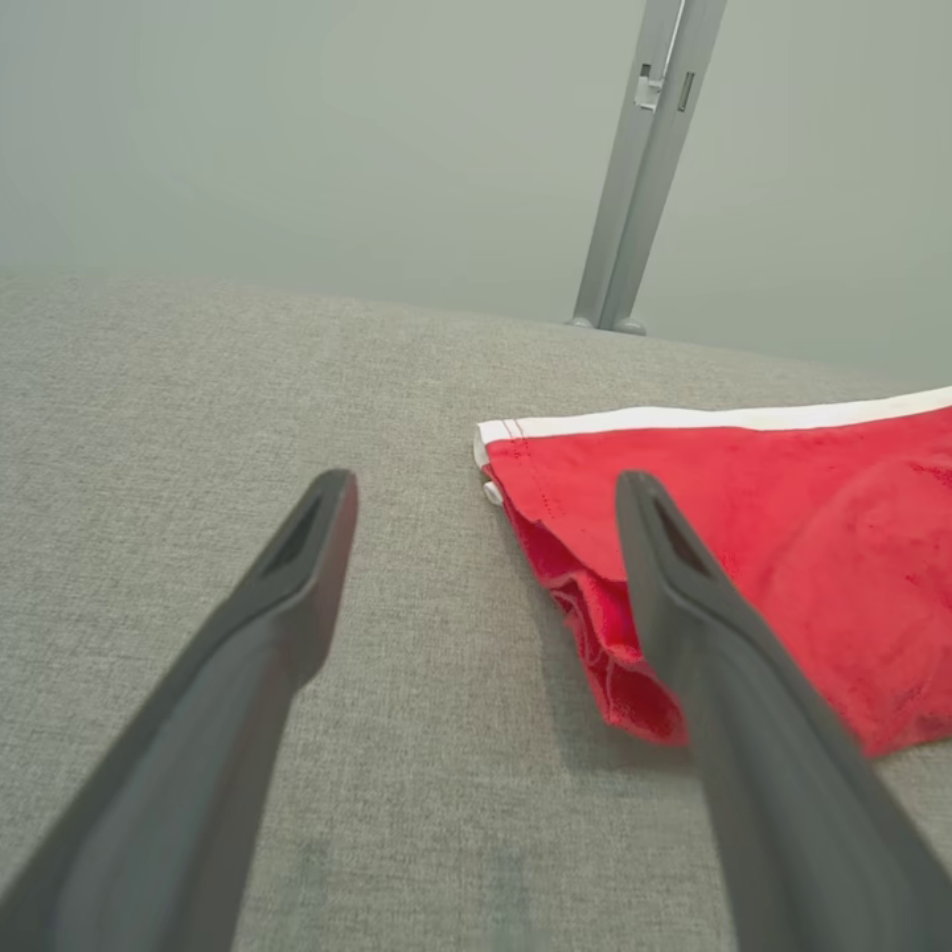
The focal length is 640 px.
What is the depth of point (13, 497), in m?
0.23
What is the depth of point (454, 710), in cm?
18.8
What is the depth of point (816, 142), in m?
0.64
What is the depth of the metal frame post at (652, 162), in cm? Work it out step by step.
Real size ≈ 6.8 cm
Opposite edges: (612, 153), (675, 168)
Apparent size = √((675 − 612)² + (168 − 153)²) = 65 px
Depth = focal length × real size / apparent size = 640 × 6.8 / 65 = 67.0 cm
